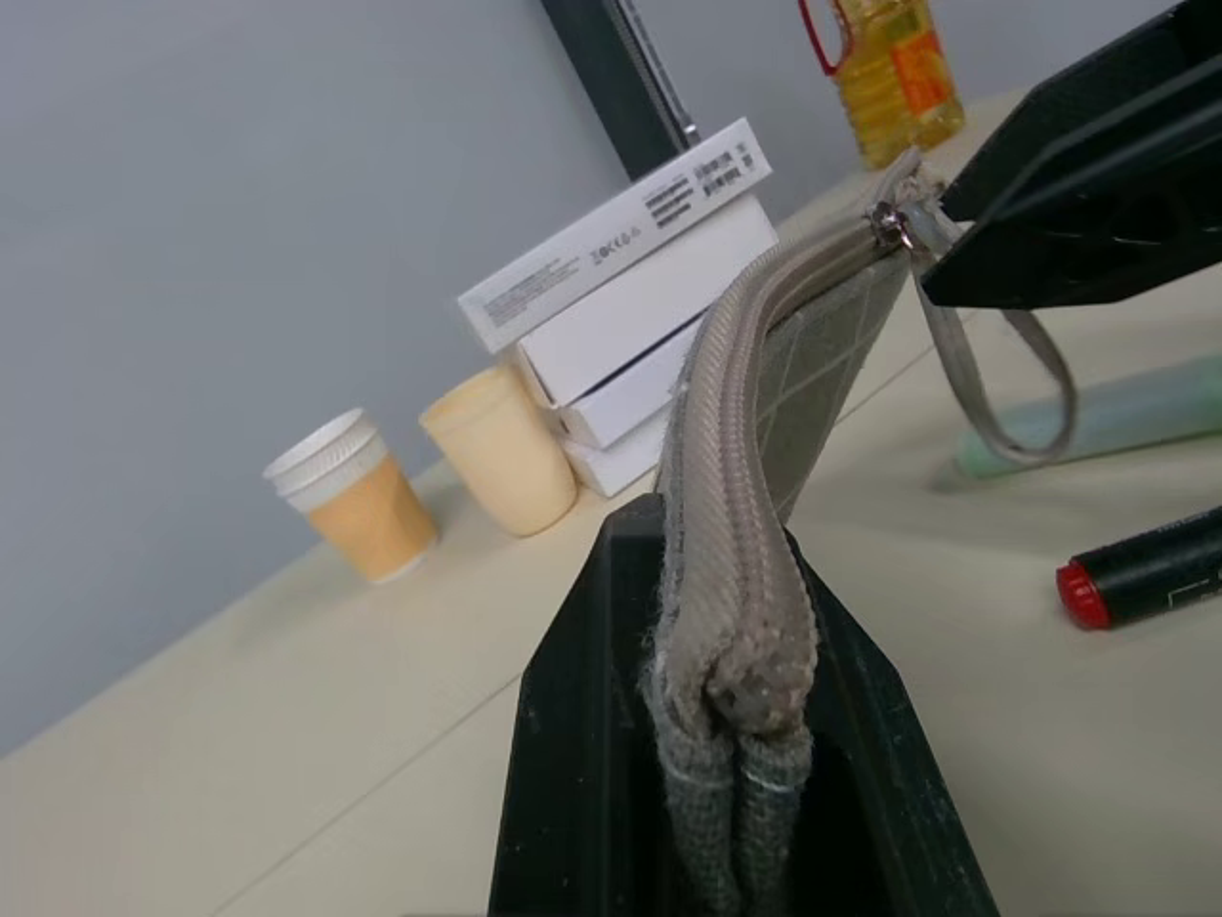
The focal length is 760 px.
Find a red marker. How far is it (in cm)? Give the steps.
Position in the image: (1146, 566)
Edges: (1135, 537), (1160, 611)
Apparent size = √((1160 − 1135)² + (611 − 537)²) = 78 px
Real size ≈ 1.8 cm
Depth = focal length × real size ÷ apparent size = 760 × 1.8 ÷ 78 = 17.5 cm
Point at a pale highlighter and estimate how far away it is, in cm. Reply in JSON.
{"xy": [1098, 417], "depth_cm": 23.7}
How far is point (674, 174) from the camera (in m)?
0.40
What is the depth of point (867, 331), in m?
0.14
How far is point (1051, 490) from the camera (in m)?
0.23
